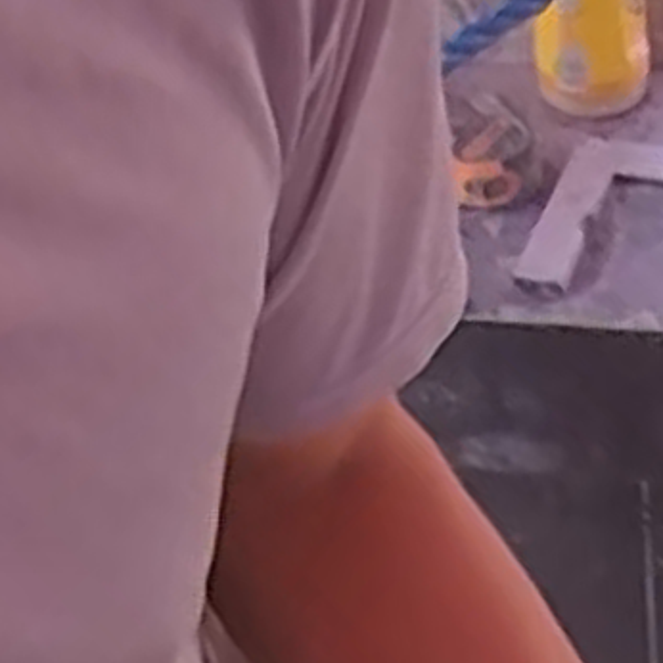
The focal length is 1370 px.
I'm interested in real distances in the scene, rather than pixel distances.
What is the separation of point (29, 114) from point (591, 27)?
0.84 metres

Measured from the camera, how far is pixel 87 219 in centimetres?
21.3

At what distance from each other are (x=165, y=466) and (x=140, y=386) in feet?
0.07

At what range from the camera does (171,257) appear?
0.750ft

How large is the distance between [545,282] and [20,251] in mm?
708

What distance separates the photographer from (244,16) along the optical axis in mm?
225

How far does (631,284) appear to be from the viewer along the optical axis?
889mm

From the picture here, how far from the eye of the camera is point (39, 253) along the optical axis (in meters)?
0.21

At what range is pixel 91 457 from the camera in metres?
0.23

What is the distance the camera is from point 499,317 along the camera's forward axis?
35.21 inches

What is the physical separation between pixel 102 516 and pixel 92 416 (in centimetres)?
2.1

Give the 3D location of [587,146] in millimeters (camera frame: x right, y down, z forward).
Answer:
(189, -137, 991)

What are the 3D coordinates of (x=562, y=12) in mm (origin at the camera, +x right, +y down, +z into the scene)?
(167, -232, 971)

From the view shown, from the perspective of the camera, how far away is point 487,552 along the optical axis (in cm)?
40.4

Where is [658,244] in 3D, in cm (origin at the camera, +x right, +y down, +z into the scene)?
(22.3, -5.9, 91.4)

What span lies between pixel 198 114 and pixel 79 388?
0.156 feet

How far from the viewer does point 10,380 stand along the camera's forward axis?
0.21 meters
